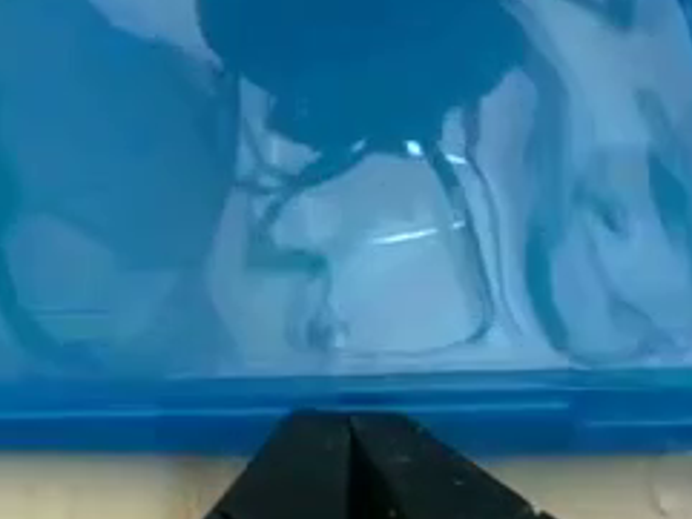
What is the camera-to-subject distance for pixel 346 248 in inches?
4.89

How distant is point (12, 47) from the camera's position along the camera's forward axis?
143 mm

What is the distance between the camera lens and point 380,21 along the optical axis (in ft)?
0.485

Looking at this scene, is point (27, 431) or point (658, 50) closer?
point (27, 431)

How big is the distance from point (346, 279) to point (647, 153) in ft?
0.151

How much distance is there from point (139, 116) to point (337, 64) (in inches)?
1.22

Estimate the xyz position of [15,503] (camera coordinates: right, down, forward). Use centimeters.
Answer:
(-4.0, 3.0, 11.0)

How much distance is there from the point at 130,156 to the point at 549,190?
0.059 m

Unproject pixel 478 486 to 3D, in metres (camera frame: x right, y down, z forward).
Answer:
(0.011, 0.020, 0.082)

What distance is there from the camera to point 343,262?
0.123 metres

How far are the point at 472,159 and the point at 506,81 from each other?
16 mm

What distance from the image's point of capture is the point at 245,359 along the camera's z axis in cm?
11.5

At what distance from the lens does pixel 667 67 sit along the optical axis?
14.2 centimetres

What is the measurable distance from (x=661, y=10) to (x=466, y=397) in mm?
74

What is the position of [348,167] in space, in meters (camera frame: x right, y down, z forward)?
(0.000, -0.013, 0.132)

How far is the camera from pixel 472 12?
5.87 inches

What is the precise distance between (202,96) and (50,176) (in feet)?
0.084

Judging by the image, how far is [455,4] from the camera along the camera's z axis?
0.492ft

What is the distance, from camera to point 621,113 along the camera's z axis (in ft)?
0.450
